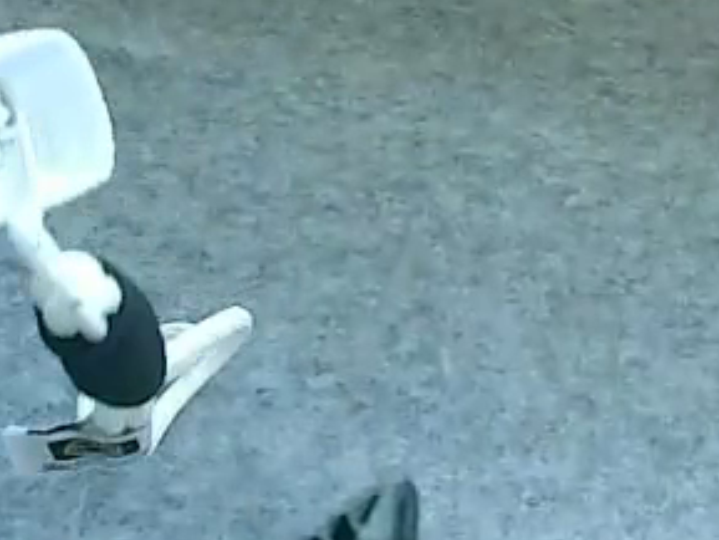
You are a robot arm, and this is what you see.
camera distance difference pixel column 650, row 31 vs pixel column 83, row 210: 0.086m
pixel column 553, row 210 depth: 0.353m
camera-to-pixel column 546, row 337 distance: 0.316m
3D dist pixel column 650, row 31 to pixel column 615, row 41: 0.017m
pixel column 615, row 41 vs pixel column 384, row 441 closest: pixel column 384, row 441
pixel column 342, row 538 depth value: 0.119m
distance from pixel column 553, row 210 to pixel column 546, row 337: 0.054m
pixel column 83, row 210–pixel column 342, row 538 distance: 0.239m
